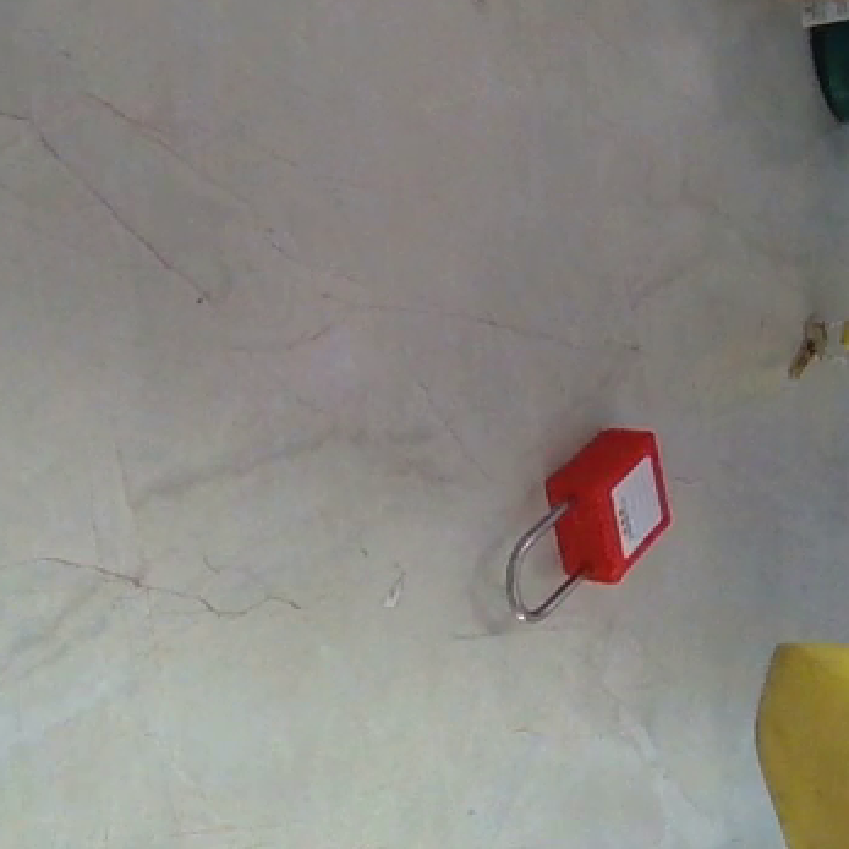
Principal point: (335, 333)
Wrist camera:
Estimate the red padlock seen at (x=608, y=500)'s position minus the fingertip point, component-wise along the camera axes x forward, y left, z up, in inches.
(9.1, -3.6, -0.8)

